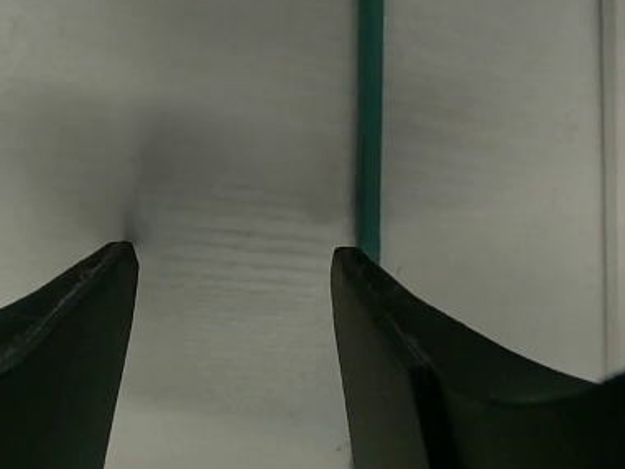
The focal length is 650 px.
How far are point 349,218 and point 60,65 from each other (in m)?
0.075

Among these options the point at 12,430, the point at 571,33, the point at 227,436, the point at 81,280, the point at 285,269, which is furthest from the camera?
the point at 227,436

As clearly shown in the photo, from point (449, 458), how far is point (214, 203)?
9.4 centimetres

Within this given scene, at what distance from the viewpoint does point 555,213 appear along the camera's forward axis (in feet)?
0.553

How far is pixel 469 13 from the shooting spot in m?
0.131

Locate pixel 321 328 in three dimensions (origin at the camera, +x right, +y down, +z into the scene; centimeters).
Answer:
(0.2, 2.5, 17.9)

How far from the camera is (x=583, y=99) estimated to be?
0.149m

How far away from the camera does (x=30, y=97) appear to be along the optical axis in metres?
0.125

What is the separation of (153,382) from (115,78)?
0.302ft

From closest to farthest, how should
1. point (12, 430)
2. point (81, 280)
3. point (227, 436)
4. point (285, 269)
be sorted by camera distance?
point (12, 430)
point (81, 280)
point (285, 269)
point (227, 436)

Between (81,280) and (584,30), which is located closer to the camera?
(81,280)

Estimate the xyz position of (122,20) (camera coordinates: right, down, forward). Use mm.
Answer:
(-37, -41, 119)

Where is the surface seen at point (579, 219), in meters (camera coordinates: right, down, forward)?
(0.068, -0.004, 0.171)

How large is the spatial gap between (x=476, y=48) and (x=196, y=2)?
59 mm

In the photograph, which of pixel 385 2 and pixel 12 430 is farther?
pixel 385 2

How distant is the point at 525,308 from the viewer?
0.188m

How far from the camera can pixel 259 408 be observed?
0.195 m

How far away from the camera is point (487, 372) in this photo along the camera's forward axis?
78 mm

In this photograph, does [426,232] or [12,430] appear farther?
[426,232]

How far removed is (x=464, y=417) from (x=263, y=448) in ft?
0.518

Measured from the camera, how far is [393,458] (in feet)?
0.298

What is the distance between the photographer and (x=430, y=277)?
0.175 meters

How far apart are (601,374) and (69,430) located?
0.171 m
